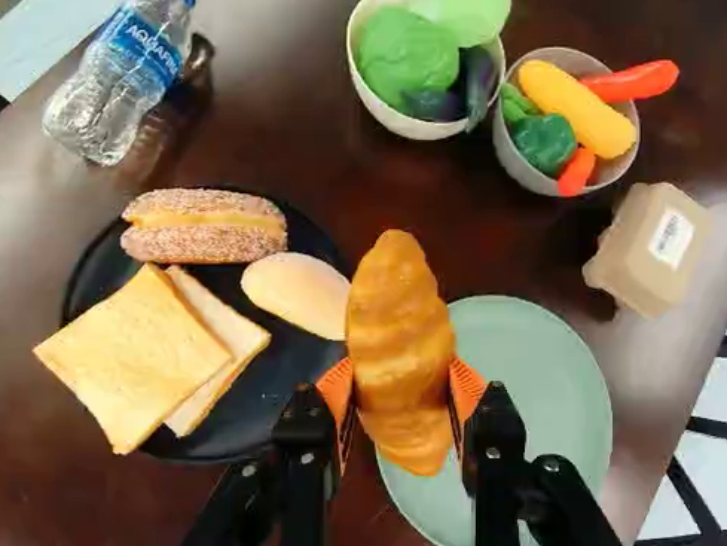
1. How far away does the pale green plate at 555,394 sit from the point where this was shot? Roughly is fine.
14 inches
2. What's the depth of the sliced bread at 133,360 in this frame? Roughly is fine.
12 inches
3. Please report how much more distance separates the camera from the spot at 159,438 than from the croissant at 399,316. Roughly is fine.
6 inches
4. Depth reading at the spot at 681,522? Roughly is fine.
39 inches
5. Measure the straight-line distance from the pale green plate at 555,394 to the sliced bread at 133,360. Roughly is fine.
16 inches
6. Is the spot at 112,42 less than 6 inches out from the lens? Write 1 for yes and 0 for no.
0
